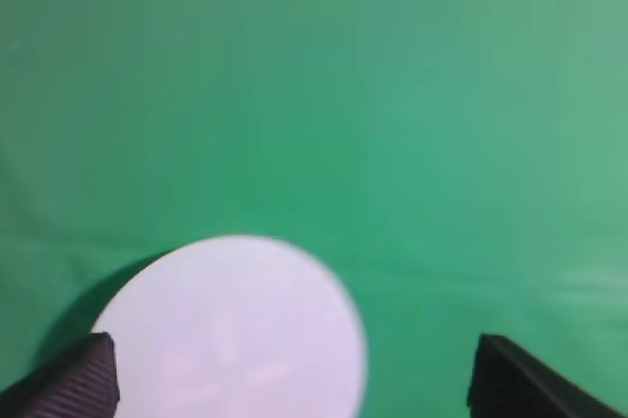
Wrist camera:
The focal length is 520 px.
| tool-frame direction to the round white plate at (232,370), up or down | down |
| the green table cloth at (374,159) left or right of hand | right |
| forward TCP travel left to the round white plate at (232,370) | 84 mm |
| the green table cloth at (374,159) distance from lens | 234 mm |
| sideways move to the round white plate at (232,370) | left by 27 mm |
